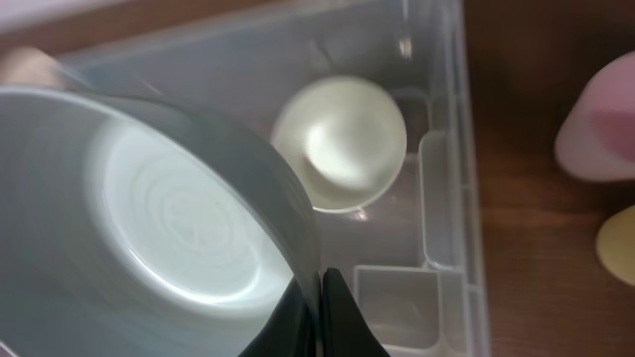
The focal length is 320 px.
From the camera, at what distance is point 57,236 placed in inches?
5.11

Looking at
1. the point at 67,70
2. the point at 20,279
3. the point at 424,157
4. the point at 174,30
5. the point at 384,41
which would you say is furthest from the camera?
the point at 174,30

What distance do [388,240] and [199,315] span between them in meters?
0.200

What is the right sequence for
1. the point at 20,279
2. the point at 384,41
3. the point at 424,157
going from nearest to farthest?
1. the point at 20,279
2. the point at 424,157
3. the point at 384,41

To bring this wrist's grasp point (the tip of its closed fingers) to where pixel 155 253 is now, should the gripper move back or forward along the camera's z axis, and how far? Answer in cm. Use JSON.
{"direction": "forward", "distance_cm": 4.9}

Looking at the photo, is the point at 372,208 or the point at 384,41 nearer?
the point at 384,41

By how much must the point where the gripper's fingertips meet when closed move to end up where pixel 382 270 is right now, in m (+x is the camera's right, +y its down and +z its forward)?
(0.063, 0.052, 0.205)

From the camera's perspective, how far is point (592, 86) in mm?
200

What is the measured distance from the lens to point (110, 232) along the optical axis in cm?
14.1

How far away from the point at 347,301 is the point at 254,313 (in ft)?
0.260

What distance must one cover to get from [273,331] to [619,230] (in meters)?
0.262

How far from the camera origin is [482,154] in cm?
29.2

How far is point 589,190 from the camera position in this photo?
0.258 metres

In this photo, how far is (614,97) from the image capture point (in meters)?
0.197

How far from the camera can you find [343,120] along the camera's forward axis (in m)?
0.314

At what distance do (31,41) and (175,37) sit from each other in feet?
1.770

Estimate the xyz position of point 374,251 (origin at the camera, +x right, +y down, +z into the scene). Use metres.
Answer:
(0.057, 0.070, 0.305)

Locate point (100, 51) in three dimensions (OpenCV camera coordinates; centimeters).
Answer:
(-34.4, -20.3, 51.2)

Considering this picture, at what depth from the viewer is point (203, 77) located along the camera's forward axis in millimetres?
310

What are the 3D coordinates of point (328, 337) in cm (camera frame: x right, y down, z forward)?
(0.3, 3.2, 6.4)

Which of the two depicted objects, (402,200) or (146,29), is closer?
(402,200)

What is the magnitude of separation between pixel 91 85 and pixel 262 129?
176 millimetres

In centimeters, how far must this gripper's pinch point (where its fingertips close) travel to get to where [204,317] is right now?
7.4

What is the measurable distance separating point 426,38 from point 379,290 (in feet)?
0.717

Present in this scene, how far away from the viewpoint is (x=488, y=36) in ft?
1.023

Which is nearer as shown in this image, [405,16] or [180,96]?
[405,16]

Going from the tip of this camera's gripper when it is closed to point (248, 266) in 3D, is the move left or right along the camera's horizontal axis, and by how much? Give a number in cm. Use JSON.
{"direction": "left", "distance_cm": 2.8}
